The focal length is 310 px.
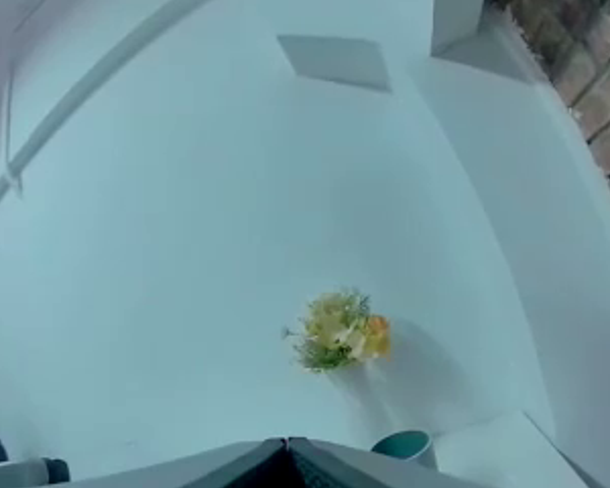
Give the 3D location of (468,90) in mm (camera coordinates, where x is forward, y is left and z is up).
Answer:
(428, -252, 241)

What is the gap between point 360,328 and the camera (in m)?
0.447

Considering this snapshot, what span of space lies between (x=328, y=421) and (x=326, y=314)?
0.275m

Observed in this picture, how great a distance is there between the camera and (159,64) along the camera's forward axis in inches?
32.17

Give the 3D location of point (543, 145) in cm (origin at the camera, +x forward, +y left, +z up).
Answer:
(38.3, -34.7, 15.1)

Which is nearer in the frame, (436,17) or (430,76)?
(436,17)

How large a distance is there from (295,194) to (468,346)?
1.494 feet

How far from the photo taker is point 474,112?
16.66 inches

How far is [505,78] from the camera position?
407 mm

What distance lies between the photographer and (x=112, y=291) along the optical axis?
2.518 feet

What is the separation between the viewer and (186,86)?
0.772 m

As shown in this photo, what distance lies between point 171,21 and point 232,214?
2.303ft

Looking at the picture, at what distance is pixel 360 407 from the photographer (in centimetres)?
44.9

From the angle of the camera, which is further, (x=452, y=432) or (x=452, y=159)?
(x=452, y=432)

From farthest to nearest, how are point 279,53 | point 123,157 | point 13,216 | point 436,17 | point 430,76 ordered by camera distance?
point 13,216 > point 123,157 > point 279,53 > point 430,76 > point 436,17

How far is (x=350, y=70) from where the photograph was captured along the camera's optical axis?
58.5 cm

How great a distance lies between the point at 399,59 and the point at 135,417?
103.9 cm

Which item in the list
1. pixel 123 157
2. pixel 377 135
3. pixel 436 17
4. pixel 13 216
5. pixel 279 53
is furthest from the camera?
pixel 13 216

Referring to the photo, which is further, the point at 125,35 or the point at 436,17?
the point at 125,35

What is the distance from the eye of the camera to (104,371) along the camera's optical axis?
0.753 m

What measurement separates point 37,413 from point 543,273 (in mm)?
1601

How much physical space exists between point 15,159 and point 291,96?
1194 millimetres

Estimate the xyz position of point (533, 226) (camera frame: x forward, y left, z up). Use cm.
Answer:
(38.3, -32.3, 3.1)
